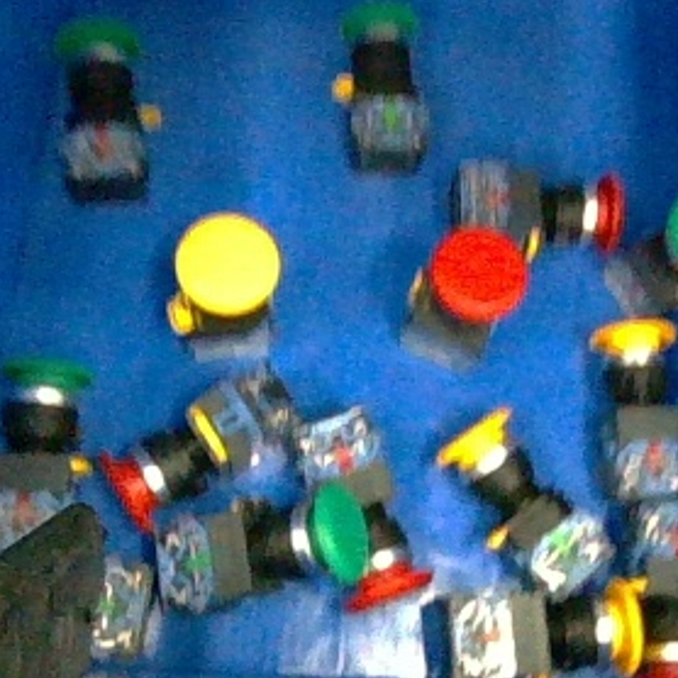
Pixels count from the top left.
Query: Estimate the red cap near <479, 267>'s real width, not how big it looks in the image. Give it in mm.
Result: Roughly 36mm
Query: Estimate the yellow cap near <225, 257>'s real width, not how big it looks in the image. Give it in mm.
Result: Roughly 38mm
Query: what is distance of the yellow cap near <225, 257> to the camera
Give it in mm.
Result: Roughly 365mm
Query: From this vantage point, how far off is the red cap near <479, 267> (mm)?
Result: Roughly 375mm
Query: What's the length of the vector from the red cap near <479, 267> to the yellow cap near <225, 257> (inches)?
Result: Roughly 3.8in
